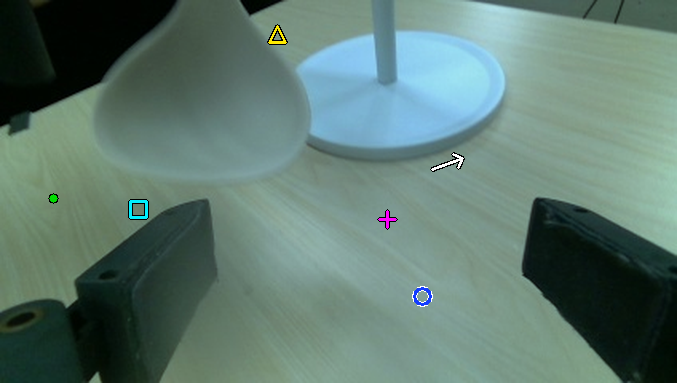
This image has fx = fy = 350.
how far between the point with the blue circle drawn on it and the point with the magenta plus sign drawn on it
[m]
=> 0.057
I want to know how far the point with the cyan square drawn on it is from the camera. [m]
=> 0.273
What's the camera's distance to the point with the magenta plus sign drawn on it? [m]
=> 0.231
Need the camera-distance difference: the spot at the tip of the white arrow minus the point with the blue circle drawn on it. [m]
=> 0.068
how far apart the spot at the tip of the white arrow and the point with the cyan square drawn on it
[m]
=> 0.254
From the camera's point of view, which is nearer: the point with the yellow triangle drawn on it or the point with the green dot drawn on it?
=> point with the green dot drawn on it
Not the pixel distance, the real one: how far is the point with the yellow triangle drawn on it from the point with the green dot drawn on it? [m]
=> 0.334
